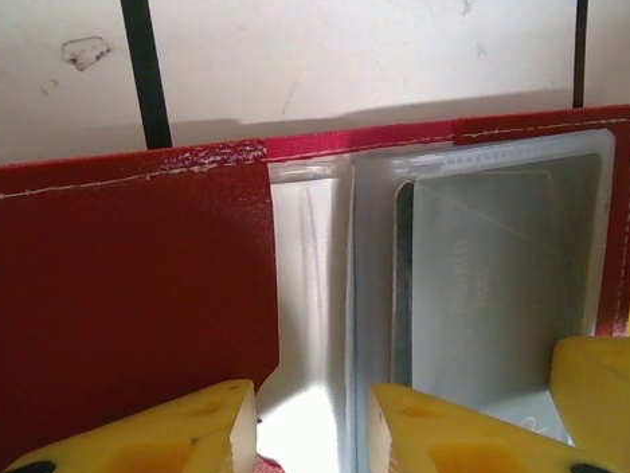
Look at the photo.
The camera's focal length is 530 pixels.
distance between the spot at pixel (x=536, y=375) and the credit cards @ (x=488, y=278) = 0.033 meters.
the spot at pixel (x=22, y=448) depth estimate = 0.073 meters.
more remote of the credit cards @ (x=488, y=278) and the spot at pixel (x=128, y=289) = The credit cards @ (x=488, y=278).
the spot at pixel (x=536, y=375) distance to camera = 0.127 meters.
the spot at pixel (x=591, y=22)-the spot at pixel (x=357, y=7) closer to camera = The spot at pixel (x=357, y=7).
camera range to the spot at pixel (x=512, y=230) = 0.110 meters.
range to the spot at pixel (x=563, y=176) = 0.114 meters.
